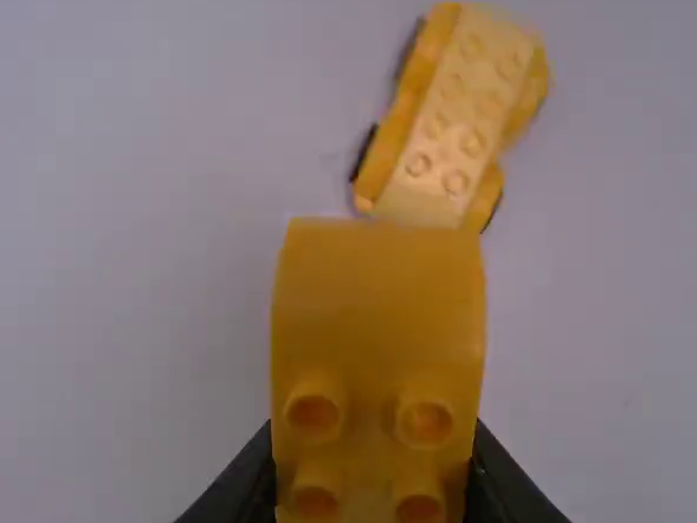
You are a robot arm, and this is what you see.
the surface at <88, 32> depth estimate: 0.20 meters
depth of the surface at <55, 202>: 0.21 meters
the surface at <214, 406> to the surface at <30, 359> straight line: 0.08 meters
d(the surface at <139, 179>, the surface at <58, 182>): 0.03 meters
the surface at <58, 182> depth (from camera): 0.21 meters
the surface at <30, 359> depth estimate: 0.21 meters
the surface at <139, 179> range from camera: 0.21 meters
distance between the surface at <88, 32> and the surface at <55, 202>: 0.07 meters
